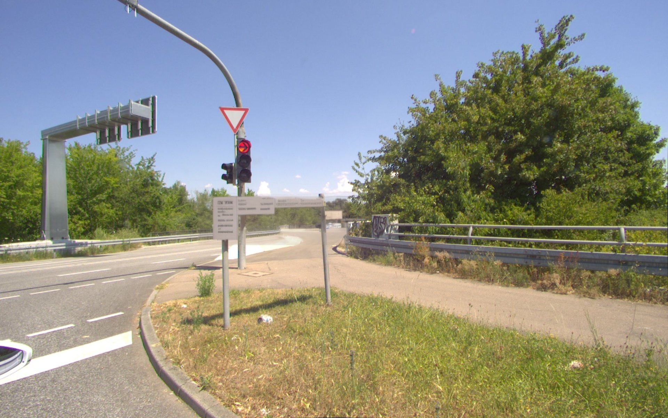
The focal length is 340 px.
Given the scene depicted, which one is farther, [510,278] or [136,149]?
[136,149]

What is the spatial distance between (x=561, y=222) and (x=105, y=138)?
24.6 m

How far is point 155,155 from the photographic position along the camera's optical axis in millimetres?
33706

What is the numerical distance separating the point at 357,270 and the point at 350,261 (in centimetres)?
167

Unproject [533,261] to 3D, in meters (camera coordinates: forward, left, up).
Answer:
(6.51, -3.79, -0.84)

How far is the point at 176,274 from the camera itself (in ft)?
30.6

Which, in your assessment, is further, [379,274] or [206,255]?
[206,255]

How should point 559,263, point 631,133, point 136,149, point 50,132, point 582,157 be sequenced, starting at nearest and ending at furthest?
point 559,263 < point 582,157 < point 631,133 < point 50,132 < point 136,149

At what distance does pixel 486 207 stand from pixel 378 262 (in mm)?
3224

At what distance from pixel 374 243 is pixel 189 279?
5.20 m

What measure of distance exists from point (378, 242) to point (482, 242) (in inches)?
119

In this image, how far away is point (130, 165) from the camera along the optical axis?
30.6 m

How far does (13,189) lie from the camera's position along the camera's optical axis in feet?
70.5

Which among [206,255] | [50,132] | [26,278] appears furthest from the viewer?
[50,132]

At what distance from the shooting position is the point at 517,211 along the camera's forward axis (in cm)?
821

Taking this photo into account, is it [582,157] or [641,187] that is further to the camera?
[641,187]

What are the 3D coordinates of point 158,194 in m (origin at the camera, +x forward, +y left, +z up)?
(33.82, 17.47, 1.98)

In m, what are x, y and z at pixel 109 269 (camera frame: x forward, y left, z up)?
(11.35, 7.47, -1.71)

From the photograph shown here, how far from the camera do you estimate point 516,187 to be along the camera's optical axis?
948cm

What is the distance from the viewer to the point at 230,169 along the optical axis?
9.67 meters

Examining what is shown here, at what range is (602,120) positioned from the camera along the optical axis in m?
8.87

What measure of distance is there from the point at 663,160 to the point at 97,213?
36154 millimetres

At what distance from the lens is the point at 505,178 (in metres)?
9.13
